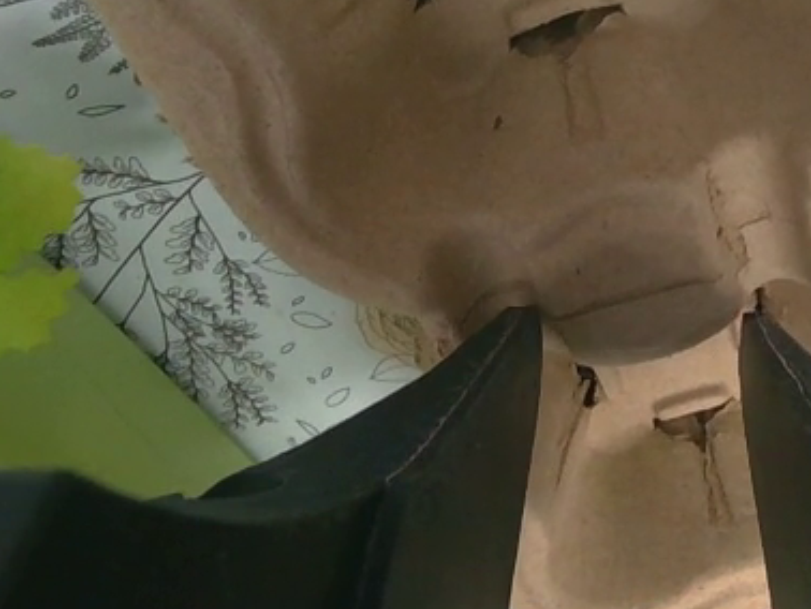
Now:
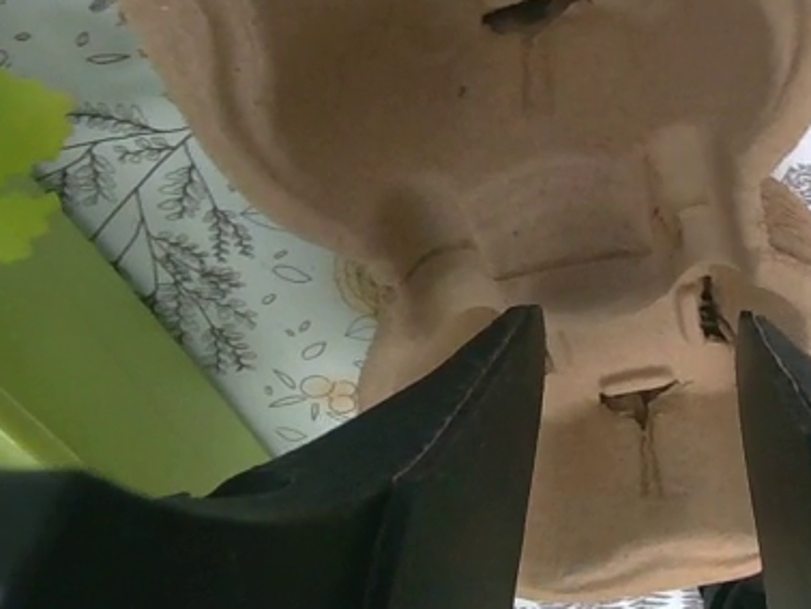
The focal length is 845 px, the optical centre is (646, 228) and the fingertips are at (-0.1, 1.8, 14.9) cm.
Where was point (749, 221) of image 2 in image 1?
out of view
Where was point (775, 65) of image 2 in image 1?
out of view
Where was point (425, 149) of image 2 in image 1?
[468, 188]
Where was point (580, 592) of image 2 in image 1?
out of view
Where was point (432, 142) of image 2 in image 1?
[474, 180]
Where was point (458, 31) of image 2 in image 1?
[485, 57]
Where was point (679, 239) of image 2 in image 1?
[744, 257]
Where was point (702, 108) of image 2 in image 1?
[763, 118]
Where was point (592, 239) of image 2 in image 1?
[661, 268]
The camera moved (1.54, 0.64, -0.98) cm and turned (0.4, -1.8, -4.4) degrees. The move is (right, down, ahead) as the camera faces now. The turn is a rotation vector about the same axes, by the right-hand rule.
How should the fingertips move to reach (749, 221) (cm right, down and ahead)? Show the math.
Match in image 1: out of view, so can't triangulate
Depth ≈ 14.3 cm
Right of the camera = (x - centre x) * depth / focal length = (749 - 646) * 14.3 / 845 = 1.7 cm
Down from the camera = (y - centre y) * depth / focal length = (221 - 228) * 14.3 / 845 = -0.1 cm
Offset = (right, down, depth) - fingertips = (1.7, -0.1, 14.3) - (-0.1, 1.8, 14.9) = (1.8, -1.9, -0.6) cm
If I closed now, would that point be between the fingertips? maybe
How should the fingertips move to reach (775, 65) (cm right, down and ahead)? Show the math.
Match in image 1: out of view, so can't triangulate
Depth ≈ 12.9 cm
Right of the camera = (x - centre x) * depth / focal length = (775 - 646) * 12.9 / 845 = 2.0 cm
Down from the camera = (y - centre y) * depth / focal length = (65 - 228) * 12.9 / 845 = -2.5 cm
Offset = (right, down, depth) - fingertips = (2.0, -2.5, 12.9) - (-0.1, 1.8, 14.9) = (2.1, -4.3, -2.0) cm
If I closed now, would that point be between the fingertips? no
